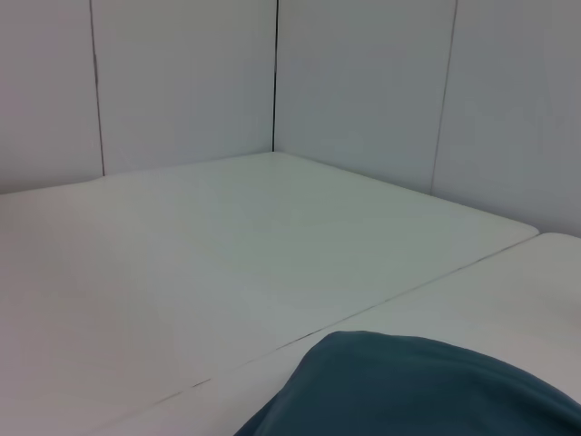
Which of the spot at column 268, row 176 or the spot at column 518, row 364 is the shorter distance from the camera?
Answer:
Of the spot at column 268, row 176 and the spot at column 518, row 364, the one in front from the camera's view is the spot at column 518, row 364.
is the spot at column 303, row 151 further away than 600 mm from cam
Answer:
yes
I need the actual distance from the spot at column 303, row 151 to the spot at column 268, row 176, not the on-screen one. [millimeters] Roughly is fine.
Answer:
The spot at column 303, row 151 and the spot at column 268, row 176 sit about 172 mm from each other.
Give the 3D distance separating the spot at column 189, row 86 and the spot at column 166, row 86. [millimeters] Roughly is fine.
Answer:
The vector from the spot at column 189, row 86 to the spot at column 166, row 86 has a length of 49 mm.
So how far is the spot at column 326, row 21 from the spot at column 276, row 30, in millimeters? Roughly is fine.
Answer:
The direct distance between the spot at column 326, row 21 and the spot at column 276, row 30 works out to 133 mm.
Camera distance of the spot at column 276, row 30, in millimeters? Roughly is fine.
Answer:
The spot at column 276, row 30 is at a depth of 1141 mm.
